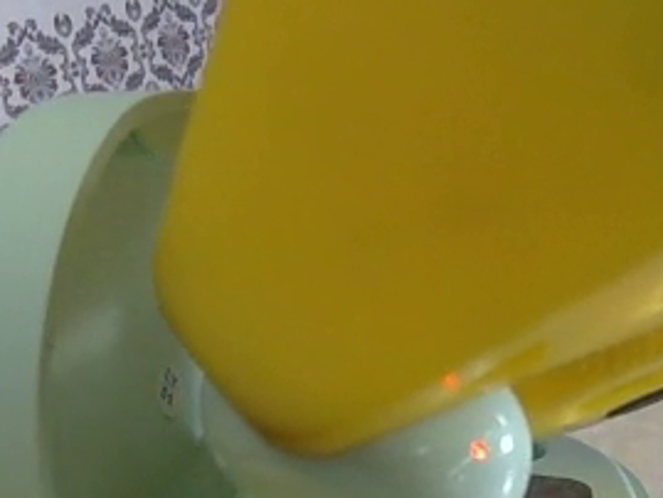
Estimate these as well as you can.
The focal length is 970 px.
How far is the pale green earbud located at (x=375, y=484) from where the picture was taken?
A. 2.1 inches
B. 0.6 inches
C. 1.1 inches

A

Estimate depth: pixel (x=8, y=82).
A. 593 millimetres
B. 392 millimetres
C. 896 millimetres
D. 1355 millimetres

A

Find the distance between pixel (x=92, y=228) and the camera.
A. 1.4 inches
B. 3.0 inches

B

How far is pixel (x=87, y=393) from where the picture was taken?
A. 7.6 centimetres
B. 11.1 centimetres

A

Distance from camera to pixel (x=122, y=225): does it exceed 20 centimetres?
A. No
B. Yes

A

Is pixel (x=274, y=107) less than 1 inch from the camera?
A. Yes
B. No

B

